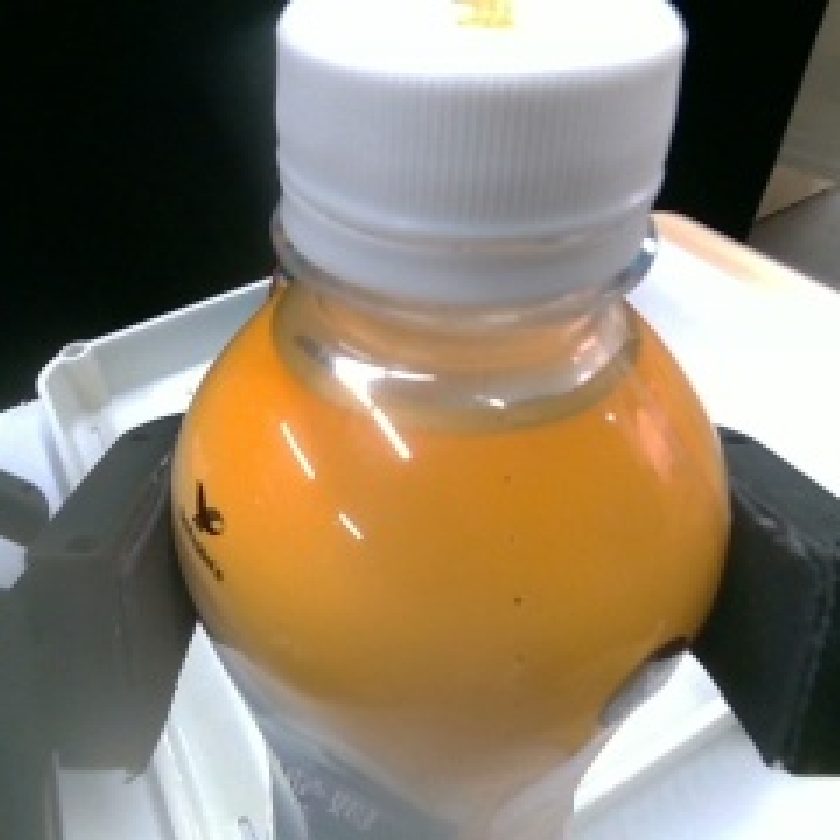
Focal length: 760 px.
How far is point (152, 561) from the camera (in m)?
0.080
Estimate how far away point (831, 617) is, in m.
0.072
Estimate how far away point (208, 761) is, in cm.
26.6
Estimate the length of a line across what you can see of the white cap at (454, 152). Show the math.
Real size ~ 3.1 cm
Edge pixels: (278, 152), (666, 152)
Size in the image = 666 - 278 = 388 px
